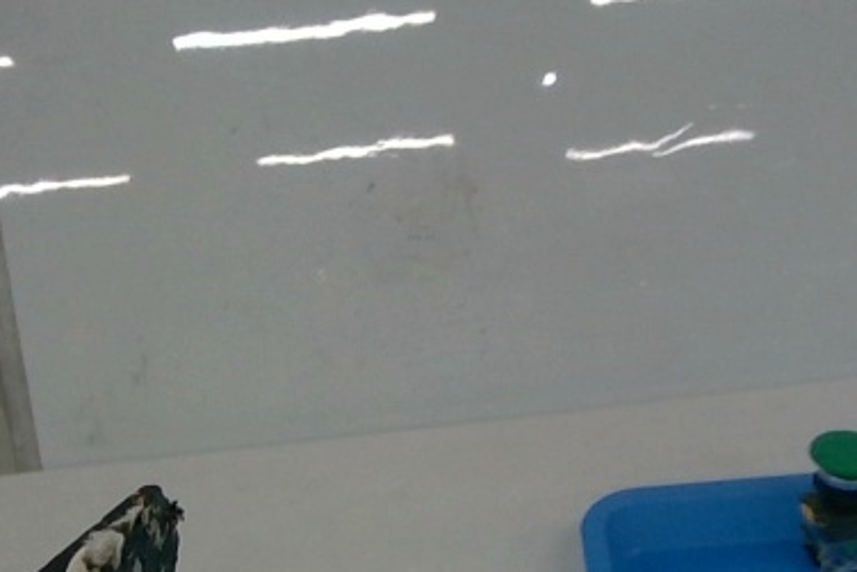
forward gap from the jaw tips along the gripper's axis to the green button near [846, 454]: 12 inches
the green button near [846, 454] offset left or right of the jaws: 7 inches to the right
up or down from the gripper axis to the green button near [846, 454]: down
